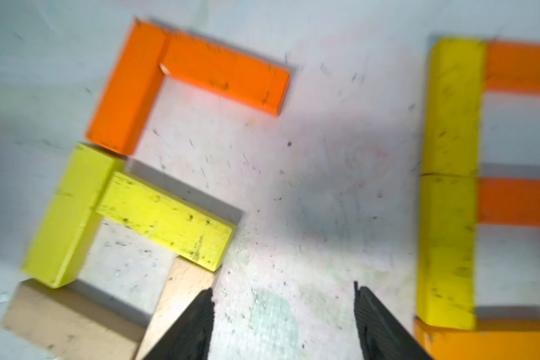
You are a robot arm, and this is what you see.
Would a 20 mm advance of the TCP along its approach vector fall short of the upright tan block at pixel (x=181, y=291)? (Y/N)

Y

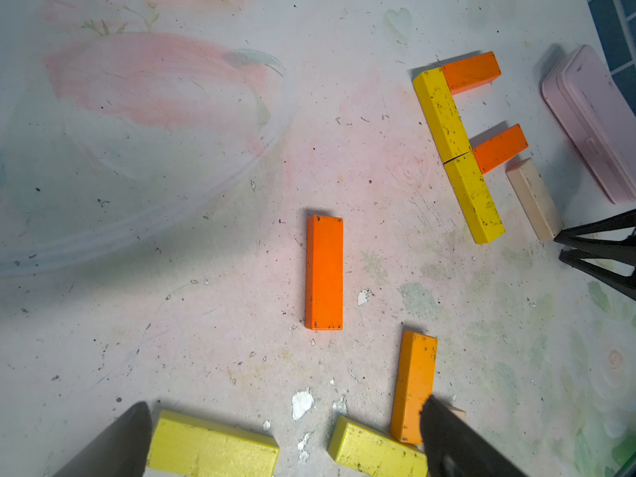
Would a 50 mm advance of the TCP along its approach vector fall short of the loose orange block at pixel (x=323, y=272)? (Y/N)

Y

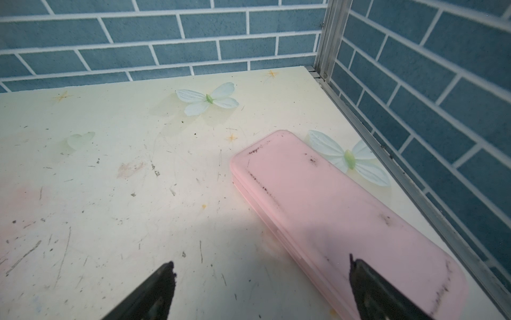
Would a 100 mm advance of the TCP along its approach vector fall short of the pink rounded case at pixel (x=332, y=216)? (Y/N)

N

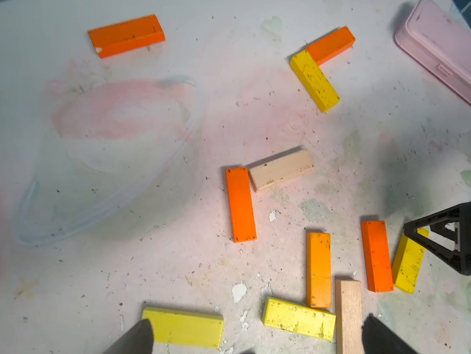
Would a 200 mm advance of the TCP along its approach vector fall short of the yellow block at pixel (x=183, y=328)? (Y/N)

N

